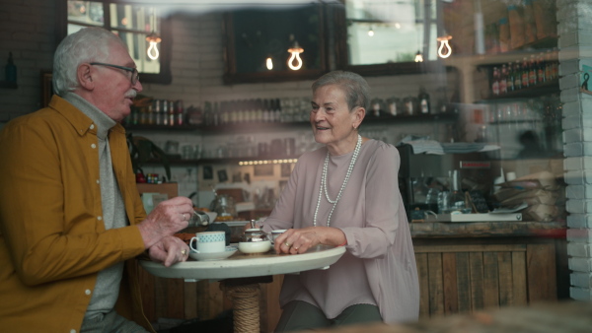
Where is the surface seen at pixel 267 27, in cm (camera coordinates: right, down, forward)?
(-39, -194, 788)

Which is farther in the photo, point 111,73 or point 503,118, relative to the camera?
point 503,118

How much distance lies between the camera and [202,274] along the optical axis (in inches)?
66.8

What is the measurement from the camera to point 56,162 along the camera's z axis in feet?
5.96

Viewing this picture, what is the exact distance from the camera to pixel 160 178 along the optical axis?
7480mm

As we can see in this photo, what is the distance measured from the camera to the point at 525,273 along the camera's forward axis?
338 cm

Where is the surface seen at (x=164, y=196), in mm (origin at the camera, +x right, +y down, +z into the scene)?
(-1110, 254, 4777)

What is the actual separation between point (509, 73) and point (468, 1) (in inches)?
51.9

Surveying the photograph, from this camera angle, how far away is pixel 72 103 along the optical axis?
2041mm

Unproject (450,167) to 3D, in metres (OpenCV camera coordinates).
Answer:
(1.12, 0.01, 4.10)

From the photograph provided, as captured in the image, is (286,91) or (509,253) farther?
(286,91)

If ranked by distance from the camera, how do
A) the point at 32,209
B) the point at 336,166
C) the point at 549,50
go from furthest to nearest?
the point at 549,50 > the point at 336,166 > the point at 32,209

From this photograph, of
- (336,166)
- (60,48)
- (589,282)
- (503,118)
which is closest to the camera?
(60,48)

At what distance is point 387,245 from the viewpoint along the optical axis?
217 centimetres

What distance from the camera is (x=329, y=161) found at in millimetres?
2605

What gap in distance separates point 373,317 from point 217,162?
5.99m

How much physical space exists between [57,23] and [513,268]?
612cm

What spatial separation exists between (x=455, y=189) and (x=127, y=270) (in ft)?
9.78

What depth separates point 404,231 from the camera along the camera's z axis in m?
2.43

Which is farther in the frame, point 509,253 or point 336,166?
point 509,253

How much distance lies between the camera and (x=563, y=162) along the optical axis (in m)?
3.56

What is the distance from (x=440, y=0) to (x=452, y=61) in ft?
2.85

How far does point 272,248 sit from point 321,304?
368mm
